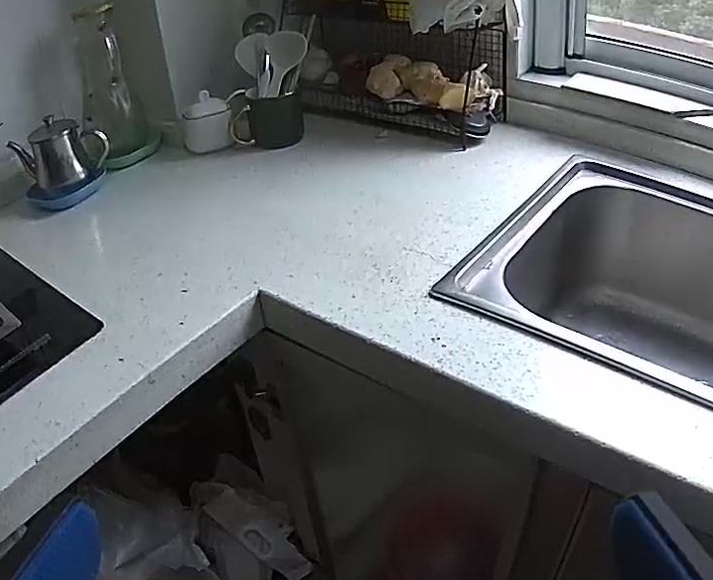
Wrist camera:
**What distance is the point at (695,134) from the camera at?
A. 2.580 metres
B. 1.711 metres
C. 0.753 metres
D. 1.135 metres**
C

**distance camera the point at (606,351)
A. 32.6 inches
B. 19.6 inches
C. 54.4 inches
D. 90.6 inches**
B

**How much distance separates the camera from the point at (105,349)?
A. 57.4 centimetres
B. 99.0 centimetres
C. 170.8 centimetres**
A

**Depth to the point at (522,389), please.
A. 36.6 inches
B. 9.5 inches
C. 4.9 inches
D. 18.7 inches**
D

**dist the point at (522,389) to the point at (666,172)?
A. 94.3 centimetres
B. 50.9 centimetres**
B

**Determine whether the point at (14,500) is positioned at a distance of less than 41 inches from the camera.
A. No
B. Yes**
B

